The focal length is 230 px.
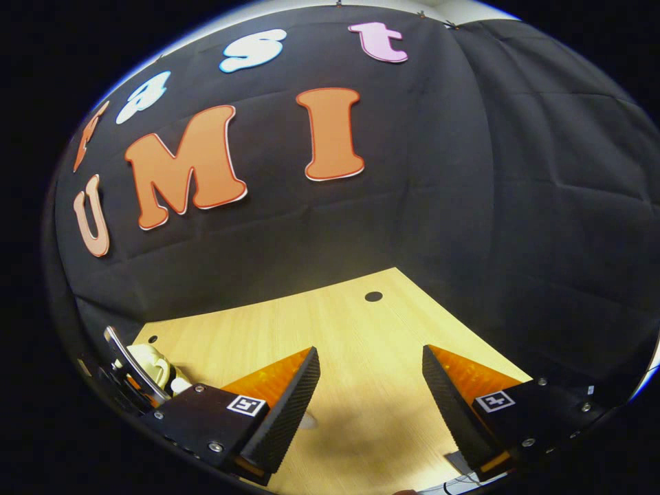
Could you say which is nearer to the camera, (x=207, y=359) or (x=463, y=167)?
(x=207, y=359)

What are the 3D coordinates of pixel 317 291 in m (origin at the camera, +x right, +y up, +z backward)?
(-0.044, -0.161, -0.711)

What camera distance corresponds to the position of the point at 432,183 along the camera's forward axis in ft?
2.115

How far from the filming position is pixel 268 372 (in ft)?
0.353

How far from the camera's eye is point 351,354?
0.423 meters

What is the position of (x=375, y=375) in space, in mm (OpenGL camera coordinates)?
(79, -280, -354)

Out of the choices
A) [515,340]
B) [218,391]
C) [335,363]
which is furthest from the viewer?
[515,340]

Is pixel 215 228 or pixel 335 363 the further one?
pixel 215 228

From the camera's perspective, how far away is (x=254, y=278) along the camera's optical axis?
64.4 cm

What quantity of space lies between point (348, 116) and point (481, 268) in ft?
2.281

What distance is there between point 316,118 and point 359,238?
0.419 meters

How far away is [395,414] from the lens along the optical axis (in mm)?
253

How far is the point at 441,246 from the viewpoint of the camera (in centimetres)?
70.8

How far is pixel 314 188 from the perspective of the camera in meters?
0.568

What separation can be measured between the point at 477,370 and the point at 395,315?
0.459 metres

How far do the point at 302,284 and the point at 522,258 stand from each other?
718 mm

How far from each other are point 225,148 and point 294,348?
0.576 meters

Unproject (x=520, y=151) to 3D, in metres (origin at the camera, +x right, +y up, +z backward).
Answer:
(0.512, 0.318, -0.383)

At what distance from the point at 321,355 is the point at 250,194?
0.470 metres

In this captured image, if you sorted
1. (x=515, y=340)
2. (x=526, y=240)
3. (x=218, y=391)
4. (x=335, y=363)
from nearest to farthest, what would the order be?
(x=218, y=391) → (x=335, y=363) → (x=526, y=240) → (x=515, y=340)

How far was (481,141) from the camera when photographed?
1.522ft

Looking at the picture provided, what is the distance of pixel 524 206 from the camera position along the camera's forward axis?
0.439 metres

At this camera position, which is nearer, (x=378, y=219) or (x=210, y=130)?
(x=210, y=130)
